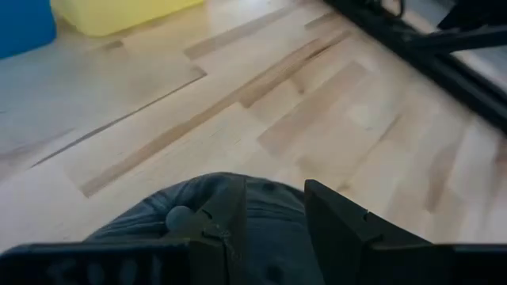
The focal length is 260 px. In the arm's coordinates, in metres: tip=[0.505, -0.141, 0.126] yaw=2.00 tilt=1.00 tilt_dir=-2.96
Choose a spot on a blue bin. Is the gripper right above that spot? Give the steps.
Blue bin: at (27, 20)
Spot straight below the gripper: (220, 243)
Gap right in the picture ≈ -0.183 m
Gap up in the picture ≈ 0.160 m
Picture right, in the arm's axes = (cos(yaw), sin(yaw)) = (cos(2.00), sin(2.00)) = (-0.416, 0.909)
Picture up, in the arm's axes = (-sin(yaw), cos(yaw)) = (-0.909, -0.416)
Move = gap right * picture right + gap up * picture up = -0.183 * (-0.416, 0.909) + 0.160 * (-0.909, -0.416) = (-0.069, -0.233) m
Goal = tip + move = (0.505, -0.141) + (-0.069, -0.233) = (0.436, -0.374) m
Distance to move = sqrt((-0.069)^2 + (-0.233)^2) = 0.243 m
Lined up (within 0.02 m)? 0.243 >= 0.02, so no
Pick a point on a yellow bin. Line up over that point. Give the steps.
Yellow bin: at (101, 17)
Spot straight below the gripper: (220, 243)
Gap right in the picture ≈ -0.140 m
Gap up in the picture ≈ 0.197 m
Picture right, in the arm's axes = (cos(yaw), sin(yaw)) = (cos(2.00), sin(2.00)) = (-0.416, 0.909)
Picture up, in the arm's axes = (-sin(yaw), cos(yaw)) = (-0.909, -0.416)
Move = gap right * picture right + gap up * picture up = -0.140 * (-0.416, 0.909) + 0.197 * (-0.909, -0.416) = (-0.121, -0.209) m
Goal = tip + move = (0.505, -0.141) + (-0.121, -0.209) = (0.384, -0.350) m
Distance to move = sqrt((-0.121)^2 + (-0.209)^2) = 0.241 m
Lined up before moving (within 0.02 m)? 0.241 >= 0.02, so no
